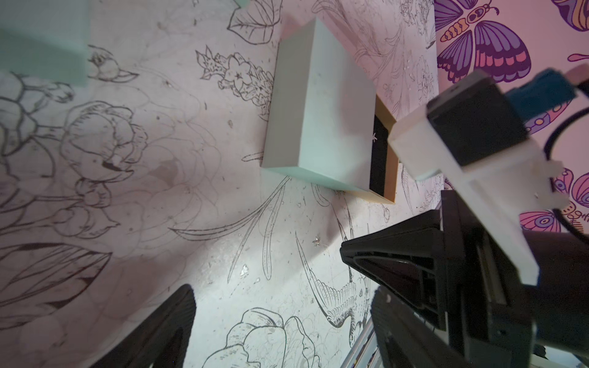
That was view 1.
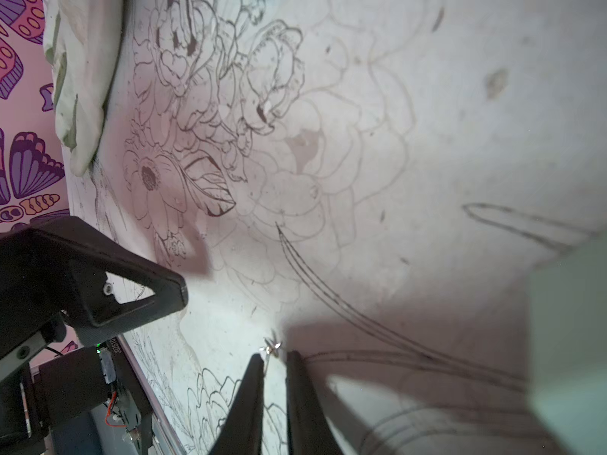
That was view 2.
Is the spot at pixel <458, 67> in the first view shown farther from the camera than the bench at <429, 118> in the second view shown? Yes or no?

yes

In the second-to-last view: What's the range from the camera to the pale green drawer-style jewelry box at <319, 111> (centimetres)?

13.4 centimetres

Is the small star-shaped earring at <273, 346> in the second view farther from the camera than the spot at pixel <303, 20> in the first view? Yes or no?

no

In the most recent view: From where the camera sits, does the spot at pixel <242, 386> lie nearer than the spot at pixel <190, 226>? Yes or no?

yes

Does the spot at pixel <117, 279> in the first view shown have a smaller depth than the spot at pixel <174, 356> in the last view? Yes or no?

yes

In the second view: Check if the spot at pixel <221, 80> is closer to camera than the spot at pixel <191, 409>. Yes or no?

yes

